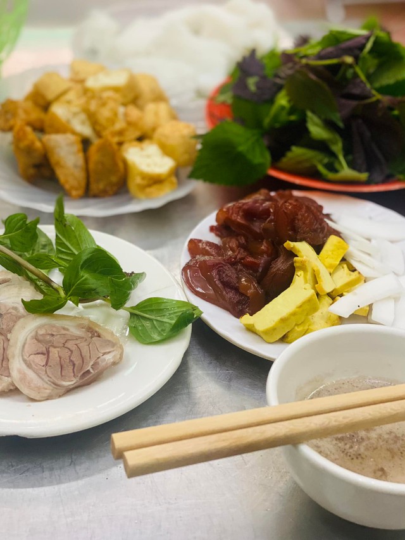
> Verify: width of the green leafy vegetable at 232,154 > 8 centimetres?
no
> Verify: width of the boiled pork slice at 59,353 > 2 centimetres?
yes
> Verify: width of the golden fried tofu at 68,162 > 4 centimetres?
no
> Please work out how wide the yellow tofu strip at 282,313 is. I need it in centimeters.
2.2 centimetres
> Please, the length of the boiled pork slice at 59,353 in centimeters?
6.8 centimetres
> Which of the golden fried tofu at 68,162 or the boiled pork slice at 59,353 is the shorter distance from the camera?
the boiled pork slice
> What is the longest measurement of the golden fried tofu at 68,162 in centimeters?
5.7 centimetres
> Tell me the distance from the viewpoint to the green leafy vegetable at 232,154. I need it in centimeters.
69.2 centimetres
